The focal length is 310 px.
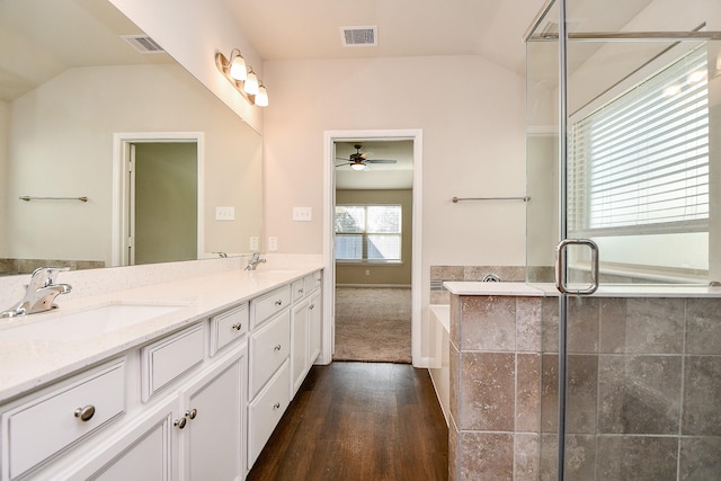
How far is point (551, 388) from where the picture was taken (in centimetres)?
121

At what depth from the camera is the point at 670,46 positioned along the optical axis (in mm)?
1263

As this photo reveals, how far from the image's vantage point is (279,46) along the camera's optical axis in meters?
2.59

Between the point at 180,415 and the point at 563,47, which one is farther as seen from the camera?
the point at 563,47

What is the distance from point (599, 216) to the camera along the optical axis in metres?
1.28

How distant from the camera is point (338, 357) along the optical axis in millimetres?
2830

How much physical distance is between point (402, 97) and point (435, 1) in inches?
29.0

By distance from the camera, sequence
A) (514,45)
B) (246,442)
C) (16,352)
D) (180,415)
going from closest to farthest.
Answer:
(16,352), (180,415), (246,442), (514,45)

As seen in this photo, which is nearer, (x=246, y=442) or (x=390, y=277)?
(x=246, y=442)

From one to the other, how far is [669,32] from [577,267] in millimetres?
1036

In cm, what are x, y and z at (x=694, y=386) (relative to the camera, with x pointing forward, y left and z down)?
(111, -118, 52)

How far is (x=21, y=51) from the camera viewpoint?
36.7 inches

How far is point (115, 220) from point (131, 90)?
565mm

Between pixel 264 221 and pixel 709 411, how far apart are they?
9.12 ft

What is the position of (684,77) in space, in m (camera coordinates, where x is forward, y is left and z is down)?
(1.23, -1.26, -0.64)

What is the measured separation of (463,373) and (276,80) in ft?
8.98

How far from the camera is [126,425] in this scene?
707 millimetres

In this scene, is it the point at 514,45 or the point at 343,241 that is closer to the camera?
the point at 514,45

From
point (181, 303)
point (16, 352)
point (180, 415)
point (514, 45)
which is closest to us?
point (16, 352)

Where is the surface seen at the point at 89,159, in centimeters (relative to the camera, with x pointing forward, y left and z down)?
(118, 102, -30)

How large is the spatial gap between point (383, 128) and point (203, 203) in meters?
1.59

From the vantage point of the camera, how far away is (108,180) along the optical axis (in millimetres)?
1252

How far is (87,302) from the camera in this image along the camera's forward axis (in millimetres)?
1079
